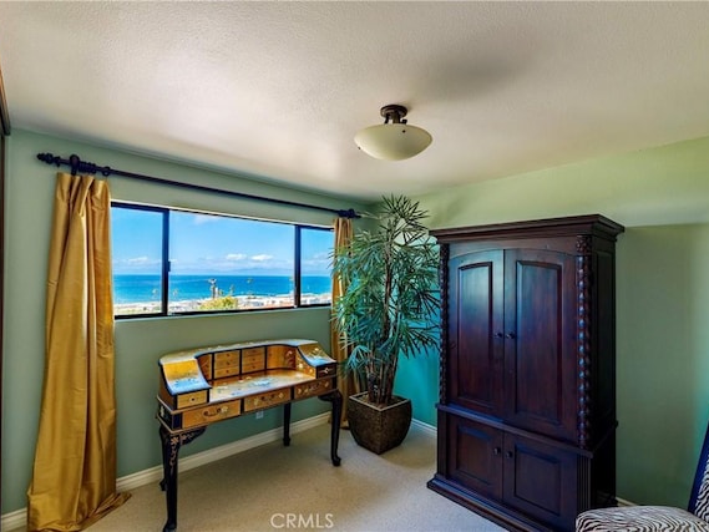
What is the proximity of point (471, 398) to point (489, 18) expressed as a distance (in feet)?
7.20

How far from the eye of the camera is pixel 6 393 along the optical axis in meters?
2.19

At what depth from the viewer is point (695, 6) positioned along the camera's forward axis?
108 centimetres

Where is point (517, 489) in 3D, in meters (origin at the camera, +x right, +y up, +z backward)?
(1.01, -1.37, -2.22)

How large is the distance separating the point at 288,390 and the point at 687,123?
290 centimetres

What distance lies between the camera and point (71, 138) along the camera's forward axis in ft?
7.68

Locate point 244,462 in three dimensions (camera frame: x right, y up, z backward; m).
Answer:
(-0.87, -1.57, -2.95)

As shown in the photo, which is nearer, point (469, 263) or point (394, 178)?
point (469, 263)

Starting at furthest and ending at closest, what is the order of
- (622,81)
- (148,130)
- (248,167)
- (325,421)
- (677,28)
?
(325,421) > (248,167) > (148,130) > (622,81) > (677,28)

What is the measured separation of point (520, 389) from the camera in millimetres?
2238

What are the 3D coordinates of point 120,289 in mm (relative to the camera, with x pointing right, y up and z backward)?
(-1636, -167, -2627)

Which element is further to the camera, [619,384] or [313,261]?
[313,261]

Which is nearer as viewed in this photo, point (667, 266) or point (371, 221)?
point (667, 266)

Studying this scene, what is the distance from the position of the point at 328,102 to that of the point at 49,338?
6.97 ft

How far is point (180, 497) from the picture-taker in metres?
2.50

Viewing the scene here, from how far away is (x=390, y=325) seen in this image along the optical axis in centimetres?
311

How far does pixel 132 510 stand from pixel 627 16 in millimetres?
3468

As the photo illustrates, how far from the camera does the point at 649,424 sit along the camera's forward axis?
2.23 meters

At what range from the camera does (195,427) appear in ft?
7.33

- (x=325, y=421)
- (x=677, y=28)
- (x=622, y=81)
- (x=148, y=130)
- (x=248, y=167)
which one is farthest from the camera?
(x=325, y=421)

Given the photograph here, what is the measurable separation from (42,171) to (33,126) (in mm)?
258

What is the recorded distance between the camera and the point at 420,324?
3.28 m

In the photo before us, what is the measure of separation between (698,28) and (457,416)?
233cm
